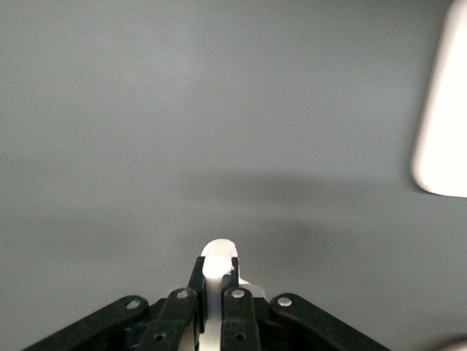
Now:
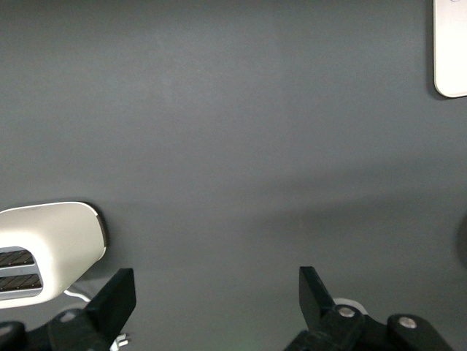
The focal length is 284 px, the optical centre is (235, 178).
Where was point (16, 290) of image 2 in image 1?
out of view
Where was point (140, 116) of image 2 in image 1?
out of view
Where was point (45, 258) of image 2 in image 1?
out of view
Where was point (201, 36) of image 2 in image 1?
out of view
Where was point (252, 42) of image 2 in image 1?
[149, 14]
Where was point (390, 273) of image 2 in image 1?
out of view
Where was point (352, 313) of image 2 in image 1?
on the gripper
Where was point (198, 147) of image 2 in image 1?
[18, 168]
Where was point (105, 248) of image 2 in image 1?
out of view
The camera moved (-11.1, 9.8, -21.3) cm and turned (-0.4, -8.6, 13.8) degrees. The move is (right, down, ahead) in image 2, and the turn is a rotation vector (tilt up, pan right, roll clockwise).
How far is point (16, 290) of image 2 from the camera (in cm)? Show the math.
In image 1: out of view, so can't triangulate
Estimated depth: about 45.8 cm
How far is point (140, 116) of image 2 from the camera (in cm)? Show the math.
In image 1: out of view, so can't triangulate
Estimated depth: about 53.8 cm
